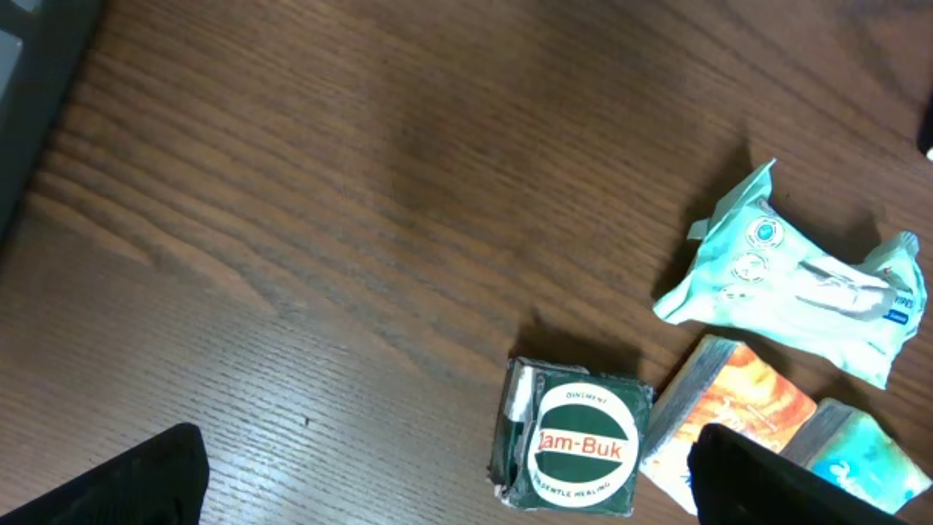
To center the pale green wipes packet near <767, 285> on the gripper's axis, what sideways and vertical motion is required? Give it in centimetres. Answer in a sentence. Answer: To line the gripper up with the pale green wipes packet near <767, 285> in its own frame, it should move 13.9 centimetres to the right and 2.4 centimetres down.
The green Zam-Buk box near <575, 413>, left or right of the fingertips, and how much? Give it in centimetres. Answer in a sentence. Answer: Lining my fingers up with the green Zam-Buk box near <575, 413> takes a sideways move of 5.8 centimetres to the right.
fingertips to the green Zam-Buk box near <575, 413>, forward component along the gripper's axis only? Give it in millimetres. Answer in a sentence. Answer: Along where the gripper points, the separation between its tips and the green Zam-Buk box near <575, 413> is 98 millimetres.
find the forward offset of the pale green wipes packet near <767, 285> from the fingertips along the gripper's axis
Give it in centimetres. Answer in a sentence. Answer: Ignoring sideways offset, the pale green wipes packet near <767, 285> is ahead of the fingertips along the tool axis by 11.8 centimetres.
